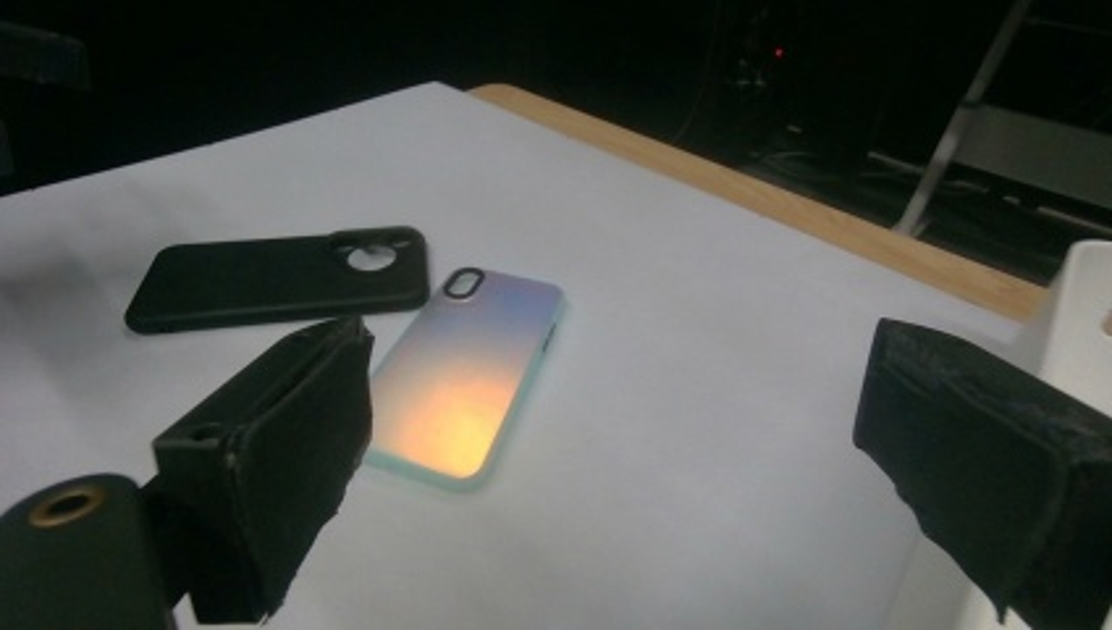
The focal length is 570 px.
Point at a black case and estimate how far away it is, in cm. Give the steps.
Location: (276, 279)
Endpoints: (138, 292), (428, 266)
Size in pixels = sqrt((428 - 138)**2 + (292 - 266)**2) = 291 px
Physical size ~ 16.3 cm
Distance from the camera = focal length * physical size / size in pixels = 570 * 16.3 / 291 = 31.9 cm
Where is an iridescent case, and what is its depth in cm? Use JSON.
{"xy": [473, 376], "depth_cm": 28.8}
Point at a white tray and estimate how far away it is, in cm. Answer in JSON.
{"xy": [1081, 316], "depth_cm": 25.9}
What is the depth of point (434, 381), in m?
0.284
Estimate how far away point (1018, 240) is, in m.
1.656
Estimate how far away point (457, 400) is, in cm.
27.6
